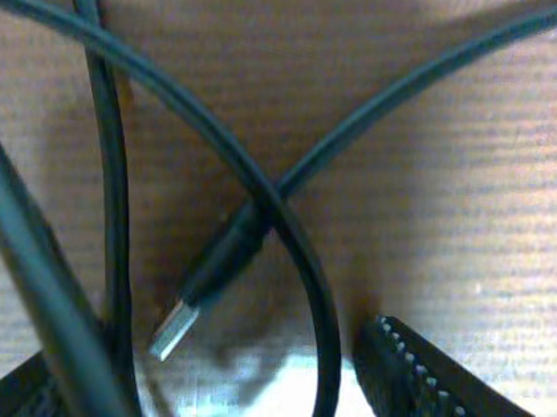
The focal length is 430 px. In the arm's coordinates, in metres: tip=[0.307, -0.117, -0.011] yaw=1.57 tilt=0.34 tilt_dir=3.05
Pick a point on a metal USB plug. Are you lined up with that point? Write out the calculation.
Metal USB plug: pixel (179, 328)
Spot straight below the gripper: (237, 335)
Error right in the image ≈ -0.013 m
Error up in the image ≈ 0.001 m
Image right, in the arm's axes = (cos(yaw), sin(yaw)) = (cos(1.57), sin(1.57)) = (0.001, 1.000)
Image up, in the arm's axes = (-sin(yaw), cos(yaw)) = (-1.000, 0.001)
Move = error right · image right + error up · image up = -0.013 · (0.001, 1.000) + 0.001 · (-1.000, 0.001) = (-0.001, -0.013) m
Target = tip + move = (0.307, -0.117) + (-0.001, -0.013) = (0.306, -0.130) m
Length of the move = √((-0.001)² + (-0.013)²) = 0.013 m
Lined up (within 0.02 m)? 0.013 < 0.02, so yes
